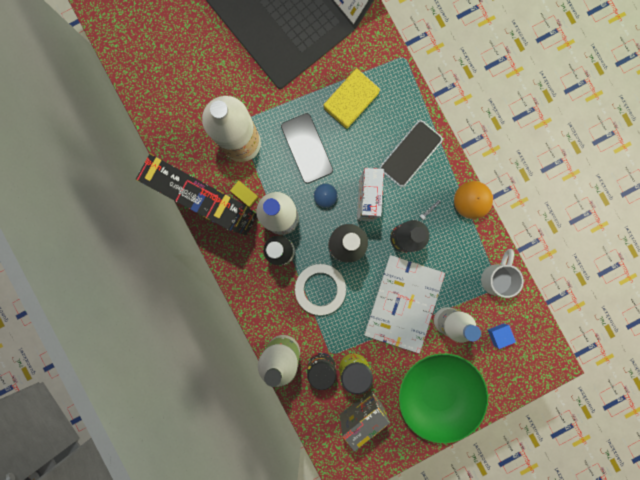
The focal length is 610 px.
Which one's further back, the bottle seen at (277, 213) or the sponge seen at (351, 98)?
the sponge

Need depth of the can seen at (355, 374) from the camera. In feet, please.
about 4.1 feet

In this image, which is closer: the spot at pixel (442, 397) or the spot at pixel (438, 457)?
the spot at pixel (442, 397)

